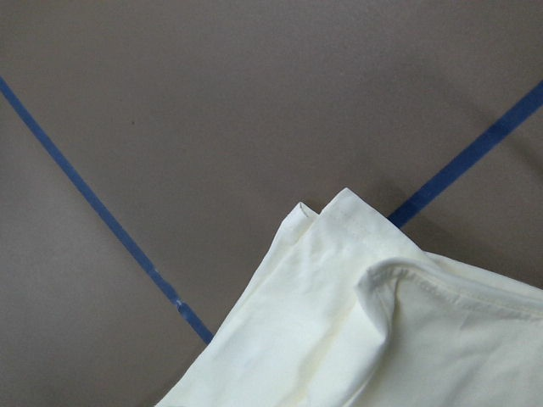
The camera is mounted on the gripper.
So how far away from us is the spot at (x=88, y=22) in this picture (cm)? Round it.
Its depth is about 31 cm.
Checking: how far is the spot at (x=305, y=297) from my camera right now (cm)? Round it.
Close to 26 cm.
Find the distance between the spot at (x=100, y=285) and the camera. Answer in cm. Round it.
The depth is 33 cm.
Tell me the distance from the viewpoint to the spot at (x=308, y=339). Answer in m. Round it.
Somewhere near 0.26 m.
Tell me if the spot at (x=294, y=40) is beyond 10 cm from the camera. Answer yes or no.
Yes
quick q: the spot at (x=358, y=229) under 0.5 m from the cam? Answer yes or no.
Yes
